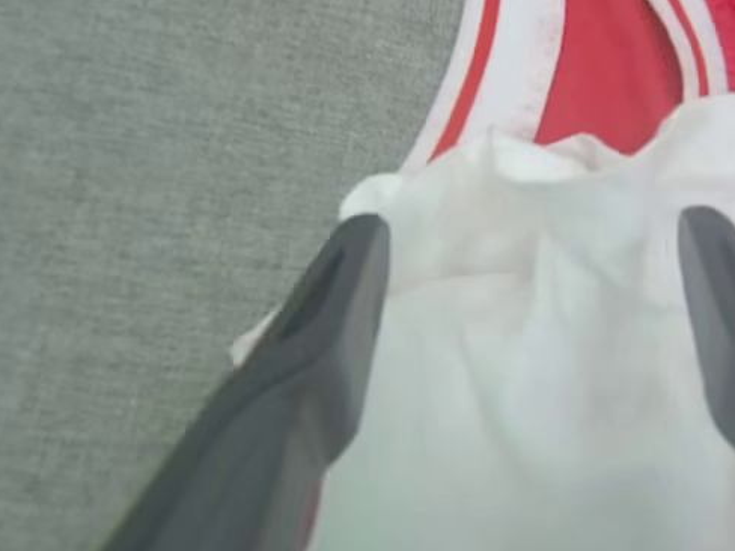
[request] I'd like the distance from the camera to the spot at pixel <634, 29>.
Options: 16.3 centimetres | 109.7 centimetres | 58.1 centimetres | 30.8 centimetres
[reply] 16.3 centimetres
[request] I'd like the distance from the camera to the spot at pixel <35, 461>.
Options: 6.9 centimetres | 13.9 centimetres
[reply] 13.9 centimetres
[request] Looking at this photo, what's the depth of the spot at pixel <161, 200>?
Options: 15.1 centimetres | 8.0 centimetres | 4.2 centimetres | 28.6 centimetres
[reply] 15.1 centimetres
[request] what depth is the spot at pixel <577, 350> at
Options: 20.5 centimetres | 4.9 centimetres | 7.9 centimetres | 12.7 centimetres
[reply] 12.7 centimetres
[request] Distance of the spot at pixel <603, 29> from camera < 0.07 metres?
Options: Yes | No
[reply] No
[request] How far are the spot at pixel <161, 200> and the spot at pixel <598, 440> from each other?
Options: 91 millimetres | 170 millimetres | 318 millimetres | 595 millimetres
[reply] 91 millimetres
